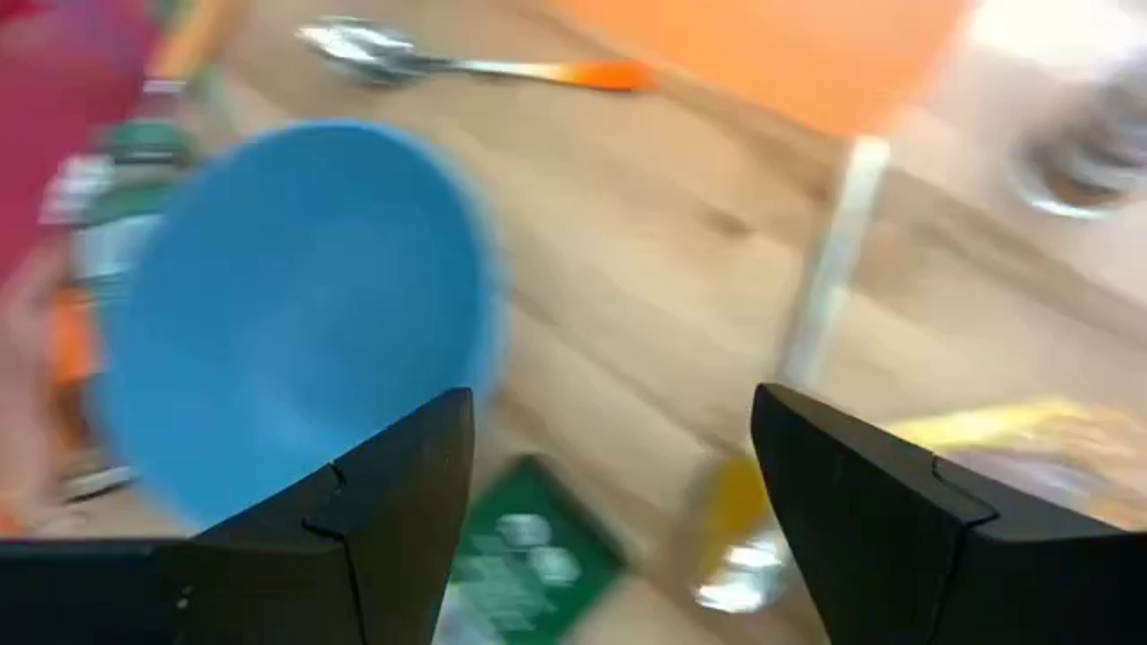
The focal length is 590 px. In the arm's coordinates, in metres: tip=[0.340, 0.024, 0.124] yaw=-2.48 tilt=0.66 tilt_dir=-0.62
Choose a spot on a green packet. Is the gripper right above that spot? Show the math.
Green packet: pixel (522, 559)
Spot straight below the gripper: (669, 448)
Error right in the image ≈ -0.051 m
Error up in the image ≈ -0.039 m
Image right, in the arm's axes = (cos(yaw), sin(yaw)) = (cos(-2.48), sin(-2.48)) = (-0.789, -0.614)
Image up, in the arm's axes = (-sin(yaw), cos(yaw)) = (0.614, -0.789)
Move = error right * image right + error up * image up = -0.051 * (-0.789, -0.614) + (-0.039) * (0.614, -0.789) = (0.016, 0.062) m
New position = tip + move = (0.340, 0.024) + (0.016, 0.062) = (0.356, 0.086) m
Length of the move = sqrt(0.016^2 + 0.062^2) = 0.064 m
Lined up (within 0.02 m)? 0.064 >= 0.02, so no
